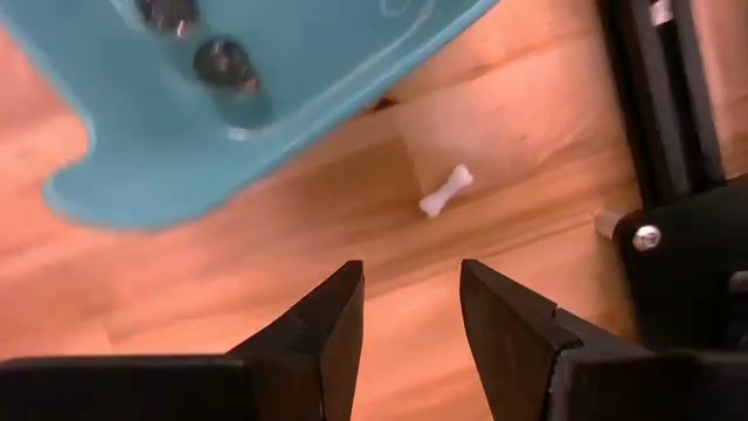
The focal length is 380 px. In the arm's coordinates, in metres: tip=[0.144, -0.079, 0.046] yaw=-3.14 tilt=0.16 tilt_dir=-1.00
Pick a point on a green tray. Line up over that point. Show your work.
Green tray: pixel (270, 82)
Going straight down, the gripper lands at: (416, 221)
Gap right in the picture ~ -0.062 m
Gap up in the picture ~ 0.058 m
Picture right, in the arm's axes = (cos(yaw), sin(yaw)) = (cos(-3.14), sin(-3.14)) = (-1.000, -0.002)
Picture up, in the arm's axes = (-sin(yaw), cos(yaw)) = (0.002, -1.000)
Move = gap right * picture right + gap up * picture up = -0.062 * (-1.000, -0.002) + 0.058 * (0.002, -1.000) = (0.062, -0.058) m
Goal = tip + move = (0.144, -0.079) + (0.062, -0.058) = (0.206, -0.137) m
Distance to move = sqrt(0.062**2 + (-0.058)**2) = 0.085 m
Lined up before moving (within 0.02 m)? 0.085 >= 0.02, so no
